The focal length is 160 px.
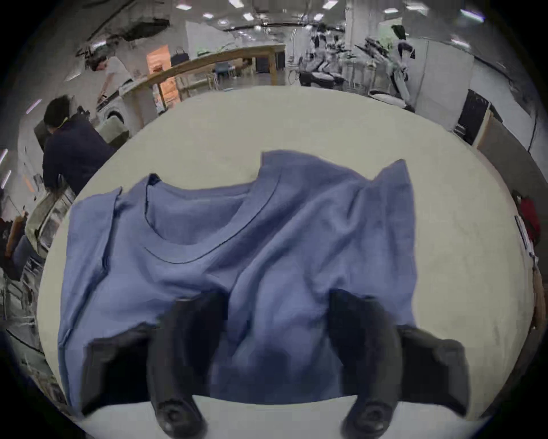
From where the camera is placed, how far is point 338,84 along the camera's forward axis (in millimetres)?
2304

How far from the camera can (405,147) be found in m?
0.243

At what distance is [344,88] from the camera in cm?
247.6

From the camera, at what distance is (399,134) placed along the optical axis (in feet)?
0.911
